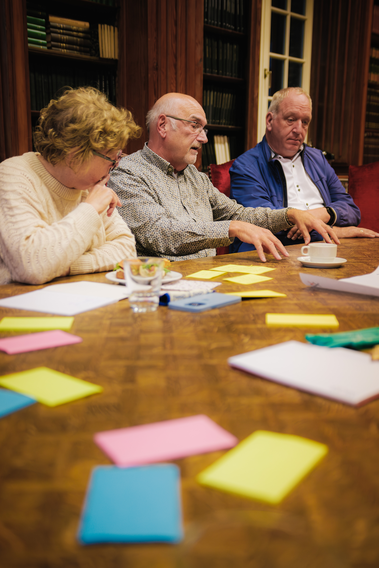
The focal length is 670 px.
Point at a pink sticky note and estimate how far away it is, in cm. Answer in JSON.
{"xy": [164, 440], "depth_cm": 66.4}
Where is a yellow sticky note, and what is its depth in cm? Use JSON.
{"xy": [265, 466], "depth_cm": 62.6}
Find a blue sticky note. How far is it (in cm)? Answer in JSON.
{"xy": [132, 505], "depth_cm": 57.9}
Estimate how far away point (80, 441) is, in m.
0.66
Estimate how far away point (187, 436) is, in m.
0.67
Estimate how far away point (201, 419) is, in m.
0.70
